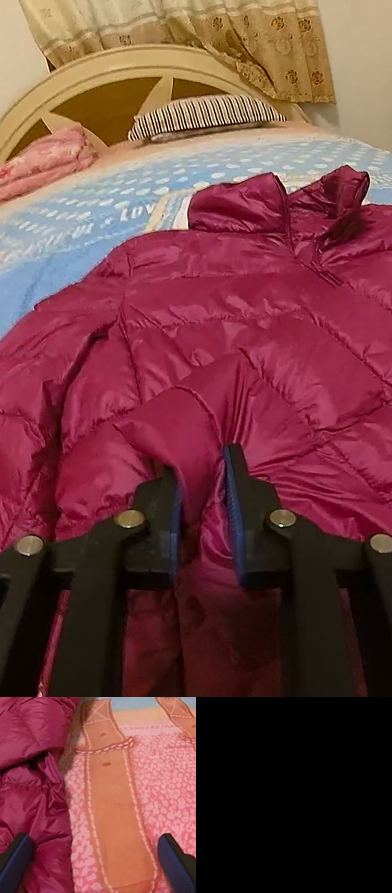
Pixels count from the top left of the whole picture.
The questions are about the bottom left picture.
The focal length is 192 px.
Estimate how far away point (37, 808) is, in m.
0.121
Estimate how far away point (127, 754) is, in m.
0.181
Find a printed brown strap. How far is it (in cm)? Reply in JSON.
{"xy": [120, 809], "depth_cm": 13.7}
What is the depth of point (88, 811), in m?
0.137
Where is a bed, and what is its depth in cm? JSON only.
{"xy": [192, 790], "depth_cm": 14.5}
